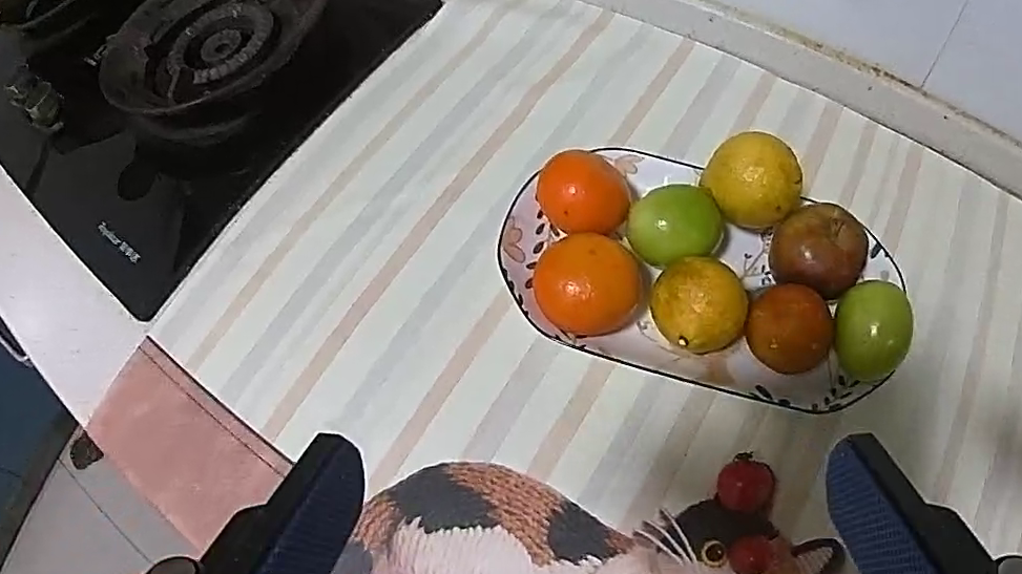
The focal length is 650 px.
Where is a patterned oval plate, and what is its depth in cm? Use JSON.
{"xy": [809, 400], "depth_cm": 37.1}
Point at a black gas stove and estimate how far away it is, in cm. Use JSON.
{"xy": [208, 70], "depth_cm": 49.6}
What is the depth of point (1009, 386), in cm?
39.9
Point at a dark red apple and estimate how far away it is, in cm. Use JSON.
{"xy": [817, 247], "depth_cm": 38.0}
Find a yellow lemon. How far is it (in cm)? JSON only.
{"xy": [752, 178], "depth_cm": 38.9}
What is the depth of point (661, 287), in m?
0.376
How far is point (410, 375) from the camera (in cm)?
39.5
